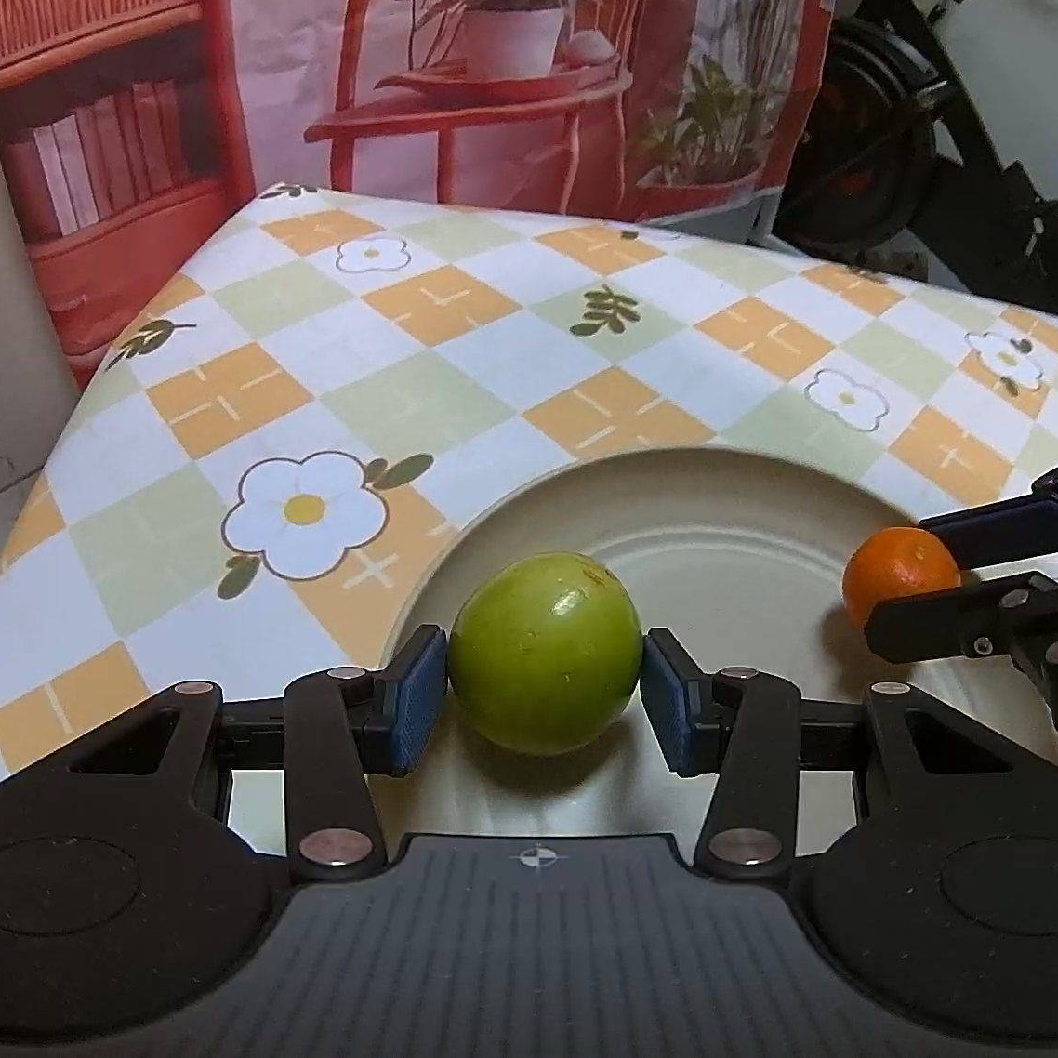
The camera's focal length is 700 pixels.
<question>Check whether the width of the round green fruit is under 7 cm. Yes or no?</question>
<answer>Yes</answer>
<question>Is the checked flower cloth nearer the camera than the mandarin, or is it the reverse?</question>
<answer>The mandarin</answer>
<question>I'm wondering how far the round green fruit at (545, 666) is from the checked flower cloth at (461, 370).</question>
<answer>17.1 cm</answer>
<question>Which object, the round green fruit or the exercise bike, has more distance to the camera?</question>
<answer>The exercise bike</answer>
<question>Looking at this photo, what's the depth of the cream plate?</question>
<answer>22.2 cm</answer>
